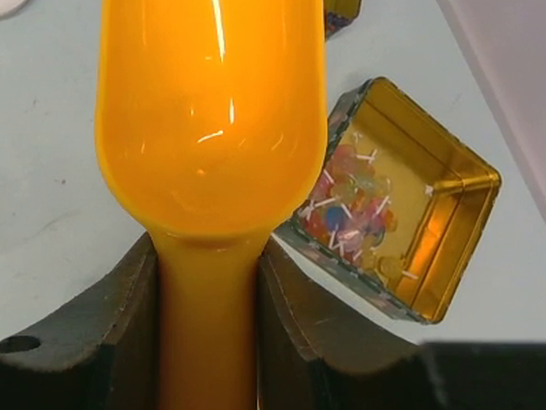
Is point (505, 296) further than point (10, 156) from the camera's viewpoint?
Yes

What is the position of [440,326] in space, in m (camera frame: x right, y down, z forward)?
(0.167, 0.122, 0.567)

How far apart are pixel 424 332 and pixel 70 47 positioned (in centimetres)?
42.9

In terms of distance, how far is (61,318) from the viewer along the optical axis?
0.278 ft

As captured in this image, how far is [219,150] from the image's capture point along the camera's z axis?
0.400ft

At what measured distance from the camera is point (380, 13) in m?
0.58

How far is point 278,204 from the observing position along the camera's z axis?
125mm

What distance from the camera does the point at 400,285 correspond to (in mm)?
539

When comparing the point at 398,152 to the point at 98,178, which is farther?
the point at 398,152

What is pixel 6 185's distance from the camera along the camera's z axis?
40.6cm

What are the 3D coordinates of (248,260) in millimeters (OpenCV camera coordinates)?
(-6, 13, 129)

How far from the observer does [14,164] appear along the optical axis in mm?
410

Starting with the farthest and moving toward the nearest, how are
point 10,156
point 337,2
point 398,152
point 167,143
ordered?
point 398,152 → point 337,2 → point 10,156 → point 167,143

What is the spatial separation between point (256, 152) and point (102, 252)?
341mm

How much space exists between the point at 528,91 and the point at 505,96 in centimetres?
2.7

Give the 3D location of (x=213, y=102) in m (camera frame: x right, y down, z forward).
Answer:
(-0.014, -0.024, 0.122)

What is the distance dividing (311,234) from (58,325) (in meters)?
0.39

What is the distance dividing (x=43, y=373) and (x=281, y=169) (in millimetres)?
89

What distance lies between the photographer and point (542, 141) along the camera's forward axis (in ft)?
2.09

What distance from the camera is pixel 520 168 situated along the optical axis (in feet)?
2.11

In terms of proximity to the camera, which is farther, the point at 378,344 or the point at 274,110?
the point at 274,110

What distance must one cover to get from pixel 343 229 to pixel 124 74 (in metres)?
0.38

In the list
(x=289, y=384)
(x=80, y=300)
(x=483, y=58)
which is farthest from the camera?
(x=483, y=58)
